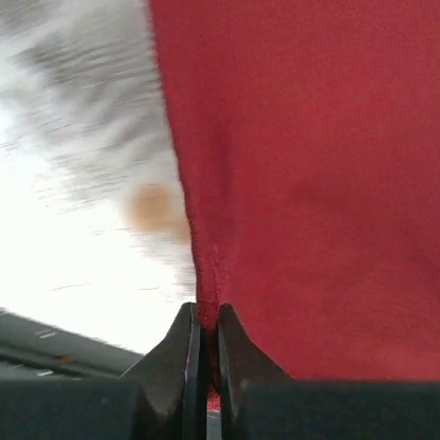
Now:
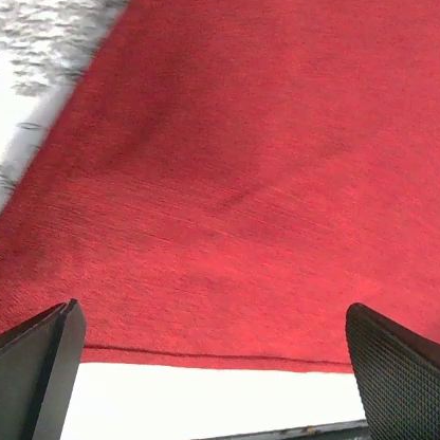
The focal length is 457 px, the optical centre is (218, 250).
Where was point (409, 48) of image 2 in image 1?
out of view
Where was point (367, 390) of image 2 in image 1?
on the gripper
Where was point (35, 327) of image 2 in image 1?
on the gripper
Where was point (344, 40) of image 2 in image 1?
out of view
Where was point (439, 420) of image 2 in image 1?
on the gripper
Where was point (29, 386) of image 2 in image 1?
on the gripper
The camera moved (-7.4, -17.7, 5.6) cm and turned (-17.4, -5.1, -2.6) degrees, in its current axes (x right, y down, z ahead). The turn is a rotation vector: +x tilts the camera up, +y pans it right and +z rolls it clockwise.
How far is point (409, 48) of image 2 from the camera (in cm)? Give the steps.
Same point in image 1: out of view, so can't triangulate
Depth ≈ 17.8 cm
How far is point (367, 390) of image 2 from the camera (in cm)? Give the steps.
Same point in image 1: it moves with the camera, so can't triangulate
Depth ≈ 12.6 cm
